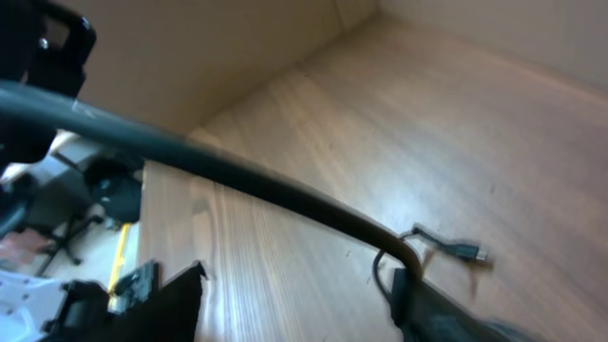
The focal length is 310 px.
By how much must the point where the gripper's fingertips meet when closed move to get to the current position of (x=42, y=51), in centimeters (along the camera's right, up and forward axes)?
(-10.9, 8.5, 3.4)

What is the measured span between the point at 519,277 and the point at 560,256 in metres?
0.048

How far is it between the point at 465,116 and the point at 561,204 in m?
0.192

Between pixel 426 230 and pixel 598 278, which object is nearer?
pixel 598 278

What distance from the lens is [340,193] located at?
50.4cm

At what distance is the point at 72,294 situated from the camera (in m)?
0.392

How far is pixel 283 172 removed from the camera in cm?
59.4

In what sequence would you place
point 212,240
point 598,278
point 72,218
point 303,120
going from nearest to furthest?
point 598,278 < point 212,240 < point 303,120 < point 72,218

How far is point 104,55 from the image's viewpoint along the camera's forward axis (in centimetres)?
68.2

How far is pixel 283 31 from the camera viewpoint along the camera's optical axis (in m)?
0.796

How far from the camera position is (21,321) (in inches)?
13.13

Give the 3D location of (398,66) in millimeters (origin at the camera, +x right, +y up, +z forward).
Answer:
(207, 220, 650)

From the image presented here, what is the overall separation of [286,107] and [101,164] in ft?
6.292

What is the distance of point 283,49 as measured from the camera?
2.704ft

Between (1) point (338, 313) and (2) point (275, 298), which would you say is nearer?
(1) point (338, 313)

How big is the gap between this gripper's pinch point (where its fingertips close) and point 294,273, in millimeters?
370

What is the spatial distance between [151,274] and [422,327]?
578 millimetres

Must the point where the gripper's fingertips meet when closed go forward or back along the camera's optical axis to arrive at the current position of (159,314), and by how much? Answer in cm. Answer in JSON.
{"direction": "back", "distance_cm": 2.9}

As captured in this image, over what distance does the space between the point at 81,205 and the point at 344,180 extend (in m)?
2.571

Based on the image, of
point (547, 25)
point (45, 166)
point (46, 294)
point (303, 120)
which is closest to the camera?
point (46, 294)

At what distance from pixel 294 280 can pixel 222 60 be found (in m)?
0.590

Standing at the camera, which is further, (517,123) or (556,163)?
(517,123)

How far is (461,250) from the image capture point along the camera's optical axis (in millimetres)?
367

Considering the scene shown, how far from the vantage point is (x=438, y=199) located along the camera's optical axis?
0.422m

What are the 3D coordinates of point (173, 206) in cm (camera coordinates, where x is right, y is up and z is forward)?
(-28.3, -8.1, 68.3)

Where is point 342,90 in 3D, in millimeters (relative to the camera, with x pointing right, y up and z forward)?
(92, 176, 683)

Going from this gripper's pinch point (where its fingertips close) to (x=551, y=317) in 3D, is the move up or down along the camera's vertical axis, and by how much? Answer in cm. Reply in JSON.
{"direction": "down", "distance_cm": 10.8}
